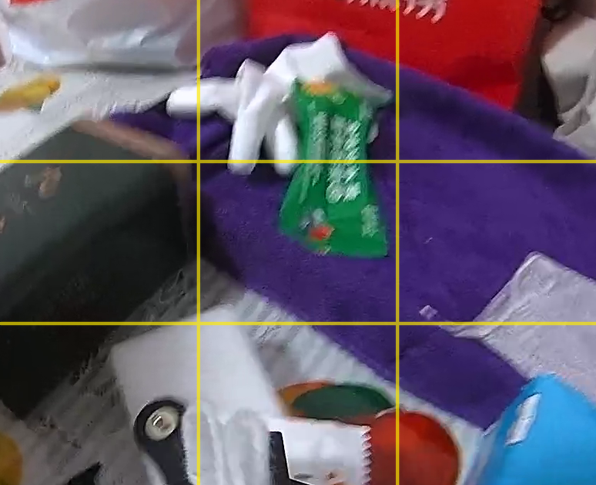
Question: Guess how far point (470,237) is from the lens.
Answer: 255 millimetres

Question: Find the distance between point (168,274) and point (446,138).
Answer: 220 millimetres

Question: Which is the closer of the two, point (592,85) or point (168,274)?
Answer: point (168,274)

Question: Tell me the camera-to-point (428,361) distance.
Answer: 175 millimetres

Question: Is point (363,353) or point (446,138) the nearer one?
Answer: point (363,353)

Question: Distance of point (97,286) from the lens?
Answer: 174 millimetres

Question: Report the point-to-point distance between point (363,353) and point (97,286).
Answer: 112 millimetres

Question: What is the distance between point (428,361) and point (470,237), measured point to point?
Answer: 104 millimetres

